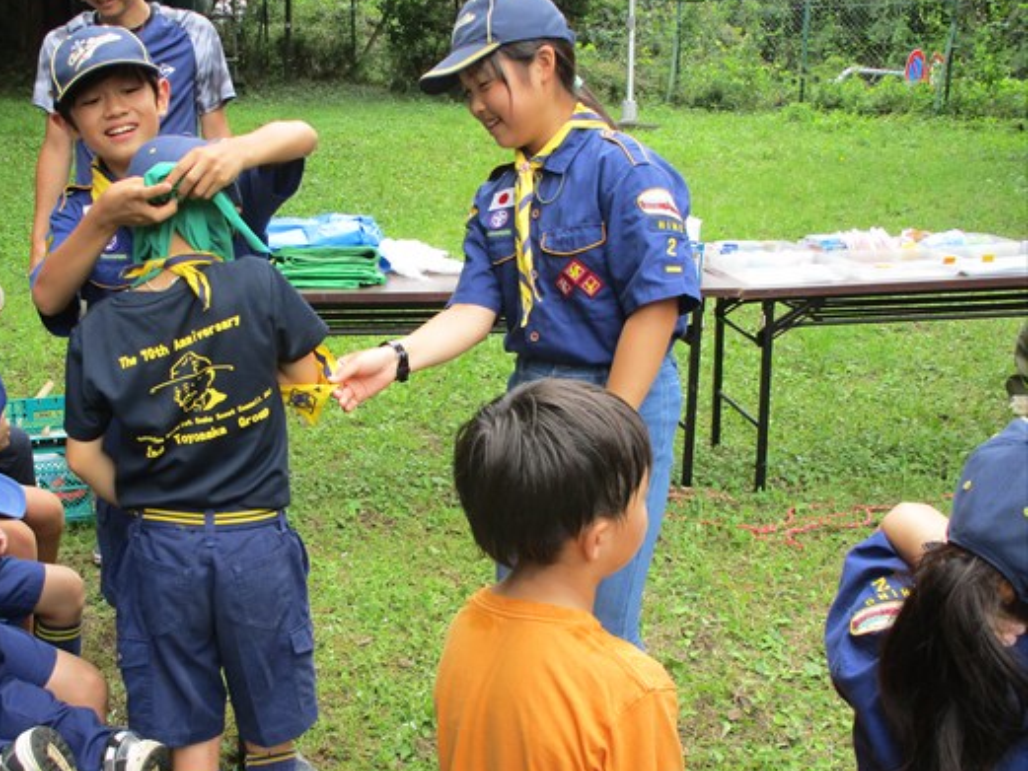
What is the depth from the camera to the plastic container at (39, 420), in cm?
455.9
